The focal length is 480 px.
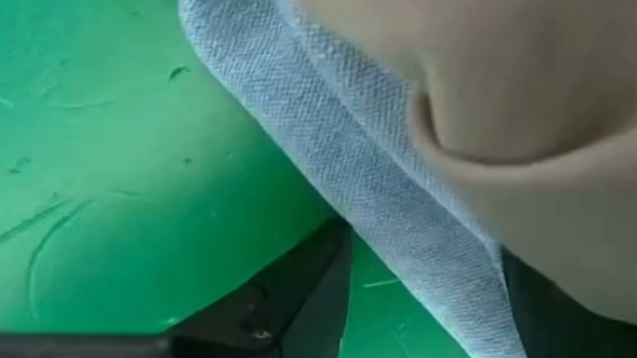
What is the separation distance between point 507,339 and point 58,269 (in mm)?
95

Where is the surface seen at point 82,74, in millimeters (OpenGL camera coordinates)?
(-46, 20, -97)

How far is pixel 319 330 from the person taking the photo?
7.8cm

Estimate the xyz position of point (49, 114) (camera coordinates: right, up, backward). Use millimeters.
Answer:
(-52, 13, -98)

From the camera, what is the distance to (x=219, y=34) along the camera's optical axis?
9.3cm

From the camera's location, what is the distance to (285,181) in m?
0.102

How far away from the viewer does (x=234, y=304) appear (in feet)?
0.226

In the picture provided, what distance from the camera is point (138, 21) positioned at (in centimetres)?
9.6

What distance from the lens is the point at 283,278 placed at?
3.00 inches

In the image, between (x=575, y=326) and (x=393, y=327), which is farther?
(x=393, y=327)

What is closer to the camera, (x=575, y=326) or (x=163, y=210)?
(x=575, y=326)

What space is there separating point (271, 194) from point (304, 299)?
0.119 ft

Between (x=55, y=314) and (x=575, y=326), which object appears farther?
(x=55, y=314)

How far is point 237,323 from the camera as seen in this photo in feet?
0.206

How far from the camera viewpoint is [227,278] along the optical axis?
0.340 feet

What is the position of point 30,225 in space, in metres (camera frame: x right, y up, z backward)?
(-0.056, -0.009, -0.100)

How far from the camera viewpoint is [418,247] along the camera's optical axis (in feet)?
0.333

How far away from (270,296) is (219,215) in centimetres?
3.5

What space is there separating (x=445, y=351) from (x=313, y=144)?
0.184ft

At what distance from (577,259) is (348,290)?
1.96 inches

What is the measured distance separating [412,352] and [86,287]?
7.0 cm
